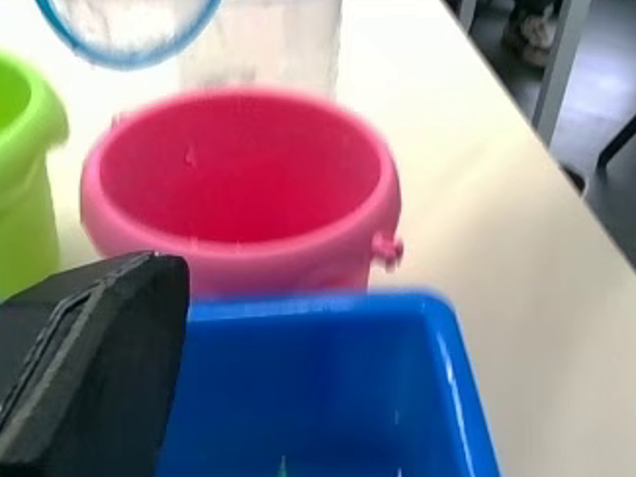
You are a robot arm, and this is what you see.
**Question:** From where this photo was taken, how far away is the spot at (145,174)?
A. 618mm
B. 297mm
**Answer:** B. 297mm

**Question:** What's the depth of the spot at (576,16) in this frame?
A. 234mm
B. 491mm
C. 1032mm
**Answer:** C. 1032mm

**Question:** Estimate how far from the lens the spot at (433,313) is.
A. 139mm
B. 231mm
C. 385mm
D. 84mm
**Answer:** B. 231mm

**Question:** What's the length of the vector from the spot at (104,223) to the spot at (433,313)?
A. 108mm
B. 216mm
C. 54mm
D. 432mm
**Answer:** A. 108mm

**Question:** What depth would a depth sensor at the camera report for the spot at (104,223)?
A. 1192mm
B. 2575mm
C. 255mm
D. 551mm
**Answer:** C. 255mm

